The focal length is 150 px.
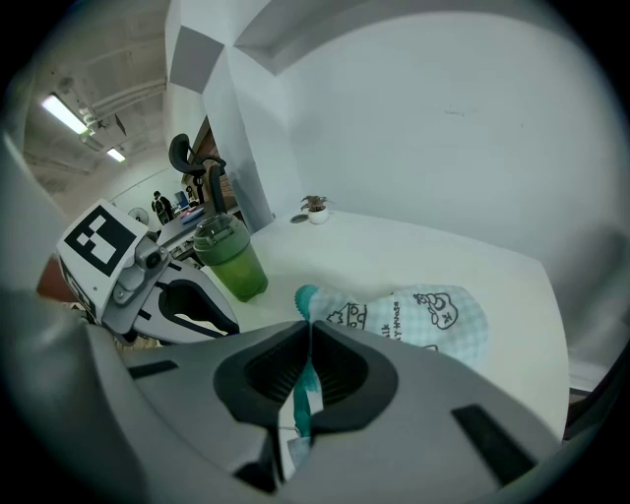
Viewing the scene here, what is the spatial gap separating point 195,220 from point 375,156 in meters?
1.175

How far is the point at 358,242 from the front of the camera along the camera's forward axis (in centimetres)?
33.3

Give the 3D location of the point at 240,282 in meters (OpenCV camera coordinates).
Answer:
(-0.119, 0.055, 0.226)

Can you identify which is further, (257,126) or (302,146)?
(302,146)

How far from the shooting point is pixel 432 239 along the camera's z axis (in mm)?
286

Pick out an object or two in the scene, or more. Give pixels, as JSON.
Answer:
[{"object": "pouch", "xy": [418, 318]}]

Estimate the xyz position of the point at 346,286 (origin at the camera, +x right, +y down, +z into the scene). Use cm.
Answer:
(5.6, 6.4, 24.2)

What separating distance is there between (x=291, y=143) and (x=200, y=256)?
0.582 meters

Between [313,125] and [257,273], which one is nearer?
[257,273]

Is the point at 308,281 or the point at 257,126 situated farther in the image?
the point at 257,126

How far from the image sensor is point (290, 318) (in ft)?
0.694

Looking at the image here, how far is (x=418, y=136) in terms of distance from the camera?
0.273 m

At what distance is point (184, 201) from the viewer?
2.307 meters

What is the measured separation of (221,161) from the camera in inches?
21.33

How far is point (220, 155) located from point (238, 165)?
0.726 ft

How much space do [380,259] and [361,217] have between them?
194 millimetres

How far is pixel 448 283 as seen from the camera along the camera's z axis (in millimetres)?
193

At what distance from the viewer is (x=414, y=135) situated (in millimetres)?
278
